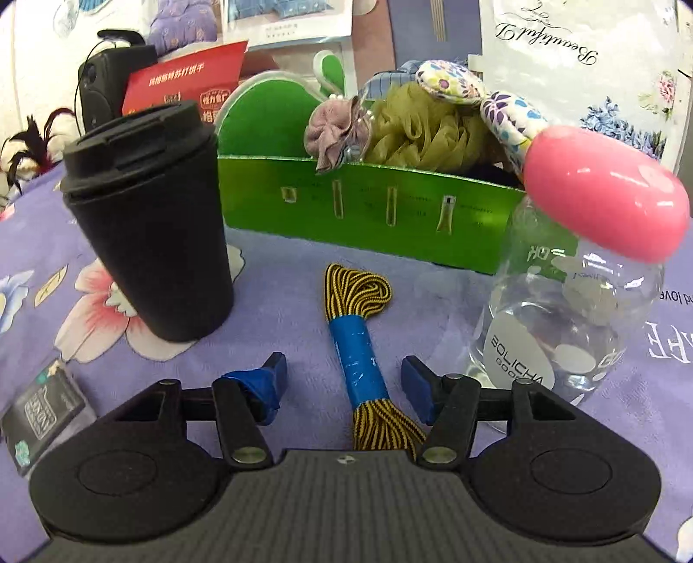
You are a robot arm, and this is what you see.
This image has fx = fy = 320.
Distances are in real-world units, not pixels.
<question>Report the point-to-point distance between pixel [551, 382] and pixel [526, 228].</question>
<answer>5.3 centimetres</answer>
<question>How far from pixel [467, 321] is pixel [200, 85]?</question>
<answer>39.3 centimetres</answer>
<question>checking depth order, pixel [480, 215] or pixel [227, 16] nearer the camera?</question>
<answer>Pixel [480, 215]</answer>
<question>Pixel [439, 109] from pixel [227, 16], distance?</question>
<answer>39.6 centimetres</answer>
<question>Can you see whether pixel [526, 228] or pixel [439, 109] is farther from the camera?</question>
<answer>Pixel [439, 109]</answer>
